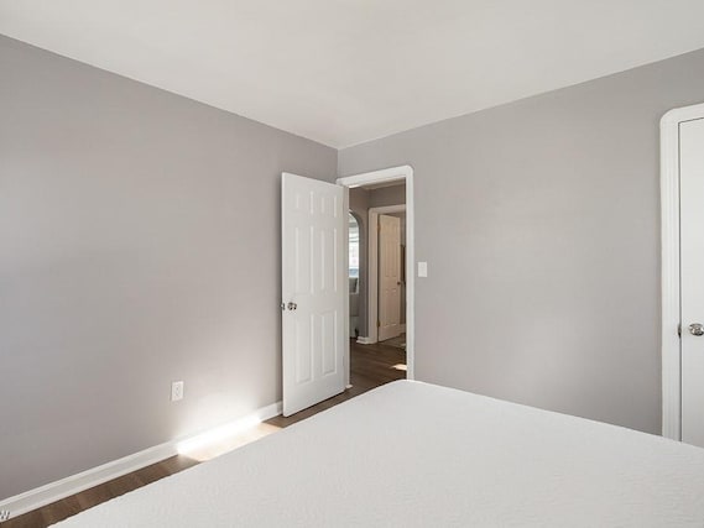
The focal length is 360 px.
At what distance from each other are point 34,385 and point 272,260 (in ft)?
5.46

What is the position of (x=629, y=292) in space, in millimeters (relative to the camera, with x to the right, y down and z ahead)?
(1628, 167, 2198)

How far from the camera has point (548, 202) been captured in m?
2.46

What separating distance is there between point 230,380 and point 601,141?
2934mm

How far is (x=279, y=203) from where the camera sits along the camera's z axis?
9.84 ft

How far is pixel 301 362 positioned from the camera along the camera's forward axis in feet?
10.0

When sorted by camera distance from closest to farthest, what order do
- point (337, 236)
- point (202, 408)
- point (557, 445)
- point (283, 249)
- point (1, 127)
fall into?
point (557, 445) → point (1, 127) → point (202, 408) → point (283, 249) → point (337, 236)

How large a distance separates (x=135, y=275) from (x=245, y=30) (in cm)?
150

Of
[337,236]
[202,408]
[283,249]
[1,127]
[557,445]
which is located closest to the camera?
[557,445]

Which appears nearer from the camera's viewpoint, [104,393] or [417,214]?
[104,393]

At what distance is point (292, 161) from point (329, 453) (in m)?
2.56

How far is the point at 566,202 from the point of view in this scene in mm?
2396

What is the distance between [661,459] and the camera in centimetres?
113

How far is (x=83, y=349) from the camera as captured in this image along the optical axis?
1916 mm

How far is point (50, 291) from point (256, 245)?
1.34m

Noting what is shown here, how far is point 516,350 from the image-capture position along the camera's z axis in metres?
2.58

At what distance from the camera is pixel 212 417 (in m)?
2.52

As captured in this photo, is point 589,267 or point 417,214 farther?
point 417,214

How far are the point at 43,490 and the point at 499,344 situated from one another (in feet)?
9.31

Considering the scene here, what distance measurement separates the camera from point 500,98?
2530 mm

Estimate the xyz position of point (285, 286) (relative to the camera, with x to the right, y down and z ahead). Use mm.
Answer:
(-555, 183, 2939)

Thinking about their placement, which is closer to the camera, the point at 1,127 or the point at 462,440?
the point at 462,440

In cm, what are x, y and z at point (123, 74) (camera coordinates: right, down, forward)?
(-135, -112, 207)
